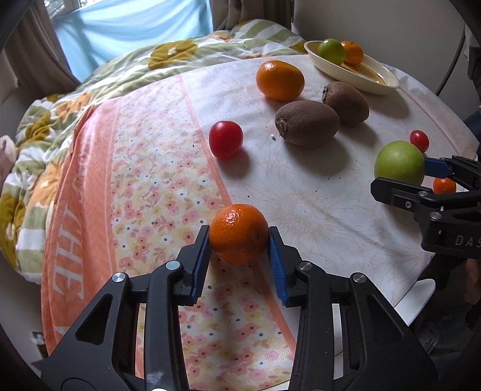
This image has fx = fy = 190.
width of the small mandarin at 238,233 (cm): 3.4
depth at the flowered cloth at 144,186 (cm): 15.0
spatial distance the small mandarin at 238,233 to the flowered cloth at 144,186 (cm): 10.3
